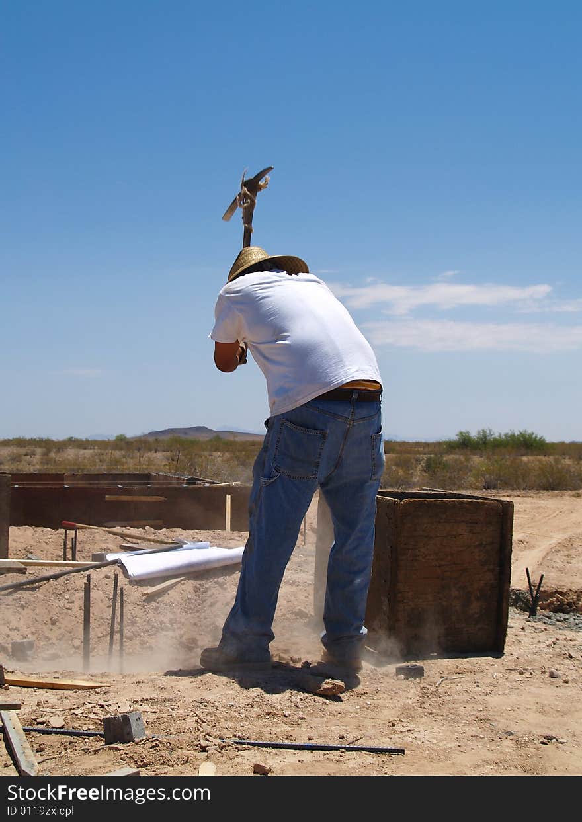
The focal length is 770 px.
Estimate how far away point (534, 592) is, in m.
5.73
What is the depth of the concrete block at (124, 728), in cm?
250.2
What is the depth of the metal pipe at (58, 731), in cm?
257.4
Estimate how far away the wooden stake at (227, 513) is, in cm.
829.7
